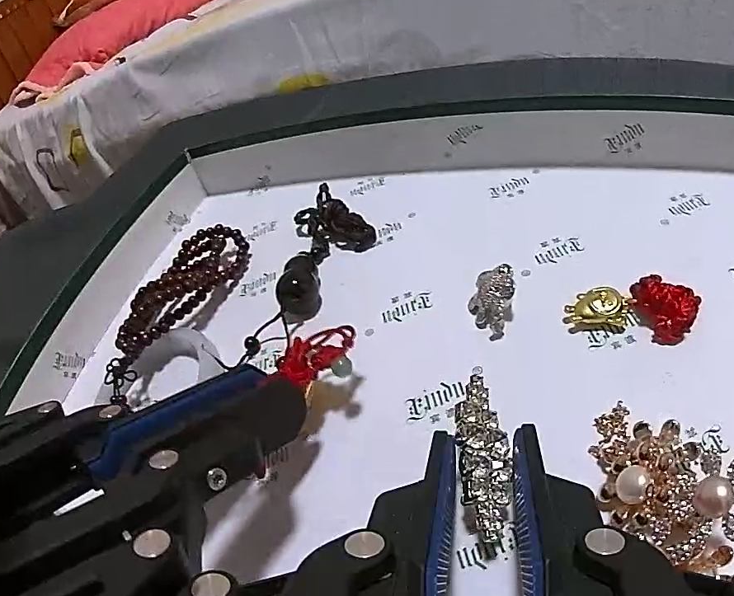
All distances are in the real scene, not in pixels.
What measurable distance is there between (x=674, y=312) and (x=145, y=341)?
197mm

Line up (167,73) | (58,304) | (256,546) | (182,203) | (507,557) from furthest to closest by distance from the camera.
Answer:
(167,73), (182,203), (58,304), (256,546), (507,557)

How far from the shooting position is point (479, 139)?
0.22 m

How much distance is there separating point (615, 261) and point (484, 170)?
0.09m

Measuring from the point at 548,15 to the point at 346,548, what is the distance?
40.6 cm

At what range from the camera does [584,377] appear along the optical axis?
135 millimetres

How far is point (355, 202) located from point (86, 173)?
0.79 metres

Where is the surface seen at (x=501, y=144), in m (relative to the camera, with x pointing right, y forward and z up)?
(0.058, 0.215, 0.070)

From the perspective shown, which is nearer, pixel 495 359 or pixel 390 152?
pixel 495 359

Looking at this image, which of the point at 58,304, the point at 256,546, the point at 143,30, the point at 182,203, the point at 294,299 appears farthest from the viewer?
the point at 143,30

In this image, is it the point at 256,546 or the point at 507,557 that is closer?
the point at 507,557

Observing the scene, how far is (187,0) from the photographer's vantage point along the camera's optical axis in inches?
44.34

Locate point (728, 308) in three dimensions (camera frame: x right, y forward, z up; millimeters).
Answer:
(113, 131, -2)

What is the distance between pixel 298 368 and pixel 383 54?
384 millimetres

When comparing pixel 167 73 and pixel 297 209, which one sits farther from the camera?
pixel 167 73

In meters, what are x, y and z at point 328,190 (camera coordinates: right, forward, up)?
(-0.021, 0.258, 0.055)

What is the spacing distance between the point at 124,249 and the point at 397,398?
0.623ft

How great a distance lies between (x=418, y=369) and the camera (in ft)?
0.52

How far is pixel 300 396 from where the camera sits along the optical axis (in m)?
0.14

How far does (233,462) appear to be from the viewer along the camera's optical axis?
0.351ft

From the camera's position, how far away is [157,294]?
21.6 centimetres

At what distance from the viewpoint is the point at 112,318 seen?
251 millimetres

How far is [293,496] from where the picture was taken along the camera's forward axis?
14.3cm
